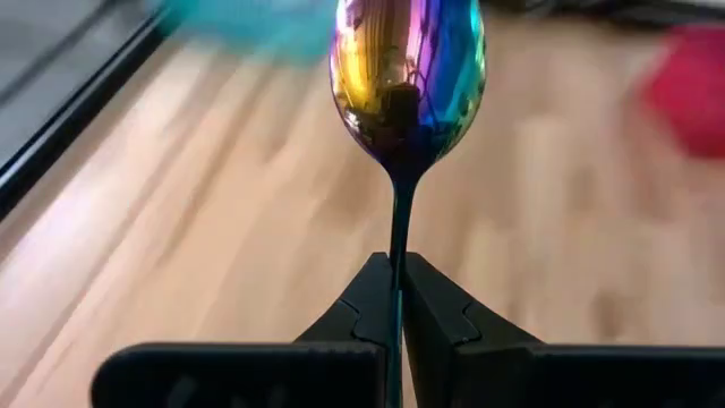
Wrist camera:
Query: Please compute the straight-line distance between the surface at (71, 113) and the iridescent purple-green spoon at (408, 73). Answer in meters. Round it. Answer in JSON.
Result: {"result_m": 0.38}
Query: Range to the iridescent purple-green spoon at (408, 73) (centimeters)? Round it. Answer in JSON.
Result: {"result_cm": 9}
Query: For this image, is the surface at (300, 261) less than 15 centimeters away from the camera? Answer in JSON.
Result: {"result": false}
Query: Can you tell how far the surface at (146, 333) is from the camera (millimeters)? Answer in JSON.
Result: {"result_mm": 255}
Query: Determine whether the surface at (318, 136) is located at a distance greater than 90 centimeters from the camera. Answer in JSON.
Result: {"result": false}
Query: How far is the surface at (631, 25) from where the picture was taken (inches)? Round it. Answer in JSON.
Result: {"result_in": 20}
